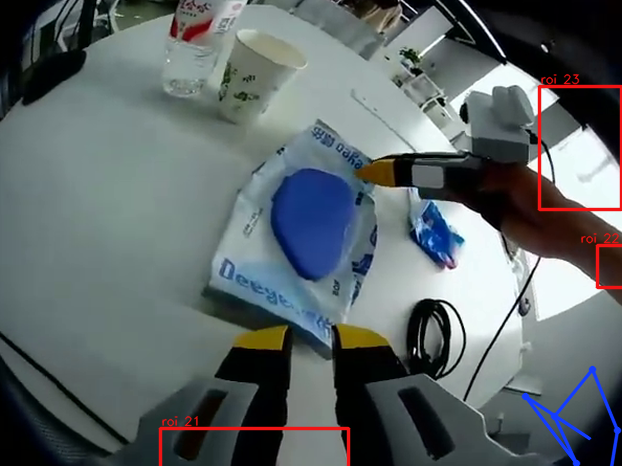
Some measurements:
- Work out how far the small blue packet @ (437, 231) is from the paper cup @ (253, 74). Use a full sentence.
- The vector from the small blue packet @ (437, 231) to the paper cup @ (253, 74) has a length of 0.331 metres.
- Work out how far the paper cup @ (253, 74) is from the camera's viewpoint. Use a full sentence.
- The paper cup @ (253, 74) appears at a camera distance of 0.136 metres.
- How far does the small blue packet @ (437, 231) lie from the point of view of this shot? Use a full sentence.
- The camera sees the small blue packet @ (437, 231) at a depth of 0.317 metres.
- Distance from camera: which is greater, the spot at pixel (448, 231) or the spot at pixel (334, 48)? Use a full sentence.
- Ranking the spot at pixel (448, 231) and the spot at pixel (334, 48) by depth, the farther comes out as the spot at pixel (334, 48).
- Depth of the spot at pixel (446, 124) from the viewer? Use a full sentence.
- The spot at pixel (446, 124) lies at roughly 2.653 metres from the camera.
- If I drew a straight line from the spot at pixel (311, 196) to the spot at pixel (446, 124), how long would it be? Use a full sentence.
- Measured point to point, the spot at pixel (311, 196) and the spot at pixel (446, 124) are 3.635 metres apart.
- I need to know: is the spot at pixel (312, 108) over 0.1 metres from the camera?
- Yes
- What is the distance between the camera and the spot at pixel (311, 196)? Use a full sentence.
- Seen from the camera, the spot at pixel (311, 196) lies at a depth of 0.189 metres.
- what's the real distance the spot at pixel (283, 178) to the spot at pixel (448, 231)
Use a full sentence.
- As the crow flies, the spot at pixel (283, 178) to the spot at pixel (448, 231) is 0.292 metres.
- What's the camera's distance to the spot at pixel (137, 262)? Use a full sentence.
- The spot at pixel (137, 262) is at a depth of 0.103 metres.
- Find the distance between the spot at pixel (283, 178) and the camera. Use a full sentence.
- Along the camera's viewing axis, the spot at pixel (283, 178) is 0.183 metres out.
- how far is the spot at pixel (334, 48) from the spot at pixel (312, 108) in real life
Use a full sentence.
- As the crow flies, the spot at pixel (312, 108) to the spot at pixel (334, 48) is 0.525 metres.
